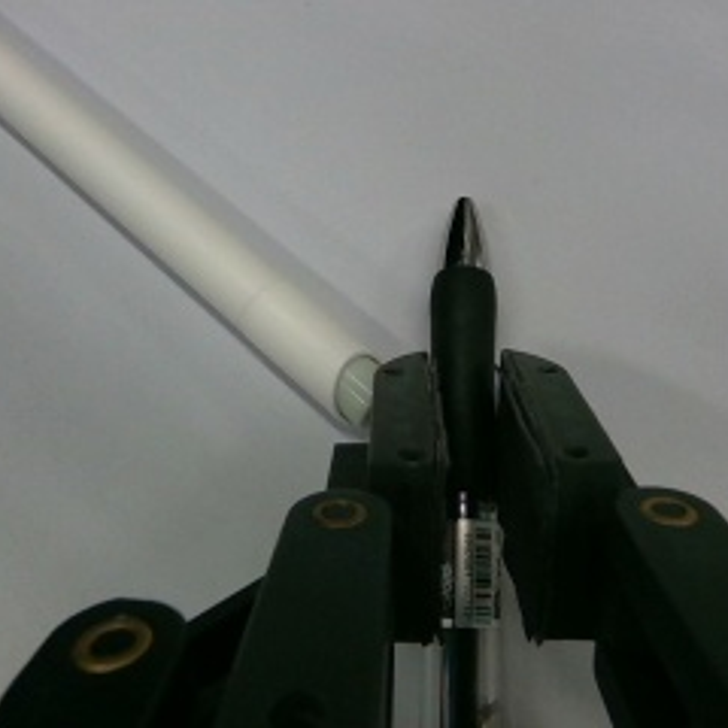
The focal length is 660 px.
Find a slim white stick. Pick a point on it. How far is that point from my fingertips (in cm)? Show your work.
Where the fingertips would meet: pixel (460, 401), depth: about 11.2 cm
Slim white stick: pixel (50, 113), depth: about 13.1 cm
Ahead = object depth - fingertip depth = 13.1 - 11.2 = 1.9 cm
Right of the fingertips: about -8.1 cm
Down from the fingertips: about -5.7 cm
Distance = sqrt(ahead^2 + right^2 + down^2) = sqrt(1.9^2 + (-8.1)^2 + (-5.7)^2) = 10.1 cm
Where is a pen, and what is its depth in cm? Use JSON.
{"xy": [459, 283], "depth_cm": 9.4}
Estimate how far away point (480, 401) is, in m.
0.09
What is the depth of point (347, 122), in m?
0.14
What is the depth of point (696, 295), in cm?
11.8
